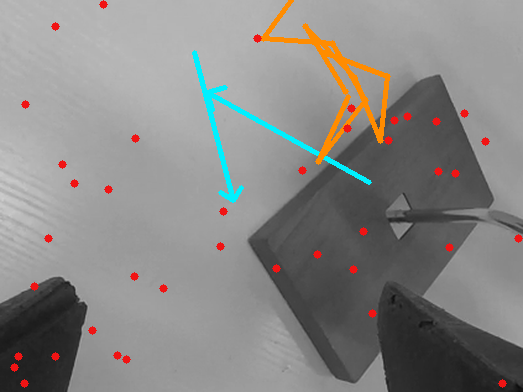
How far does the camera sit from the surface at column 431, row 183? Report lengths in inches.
16.0 in.
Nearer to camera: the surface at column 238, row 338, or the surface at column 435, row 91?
The surface at column 238, row 338.
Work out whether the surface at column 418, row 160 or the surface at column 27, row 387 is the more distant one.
The surface at column 418, row 160.
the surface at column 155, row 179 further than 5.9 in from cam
Yes.
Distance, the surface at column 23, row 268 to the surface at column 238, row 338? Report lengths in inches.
5.1 in.
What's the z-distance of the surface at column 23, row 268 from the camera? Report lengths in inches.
9.9 in.
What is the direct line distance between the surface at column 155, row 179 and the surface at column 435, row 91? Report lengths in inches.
9.3 in.
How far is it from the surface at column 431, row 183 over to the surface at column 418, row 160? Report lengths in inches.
0.9 in.
